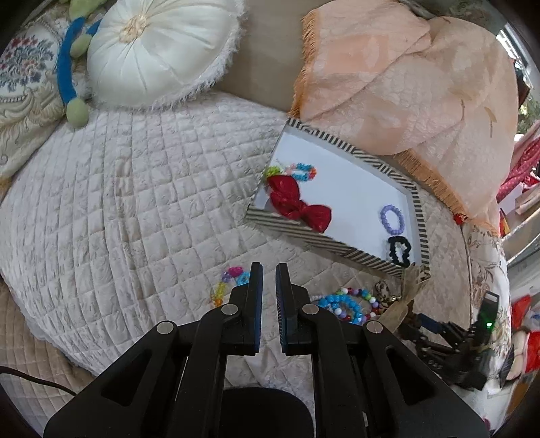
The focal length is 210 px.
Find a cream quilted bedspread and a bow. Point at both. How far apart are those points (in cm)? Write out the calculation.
Cream quilted bedspread: at (122, 224), depth ≈ 22.1 cm
Bow: at (286, 199), depth ≈ 27.0 cm
Offset in the image plane ≈ 21.3 cm
Depth offset = 27.0 − 22.1 = 4.9 cm
Straight-line distance = √(offset in the image plane² + depth offset²) = √(21.3² + 4.9²) = 21.9 cm
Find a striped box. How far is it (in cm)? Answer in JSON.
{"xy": [270, 219], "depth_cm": 25.7}
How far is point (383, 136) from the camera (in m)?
0.39
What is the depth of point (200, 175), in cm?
29.5
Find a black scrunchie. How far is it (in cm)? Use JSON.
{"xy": [396, 239], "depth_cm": 32.1}
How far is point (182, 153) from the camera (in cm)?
30.5
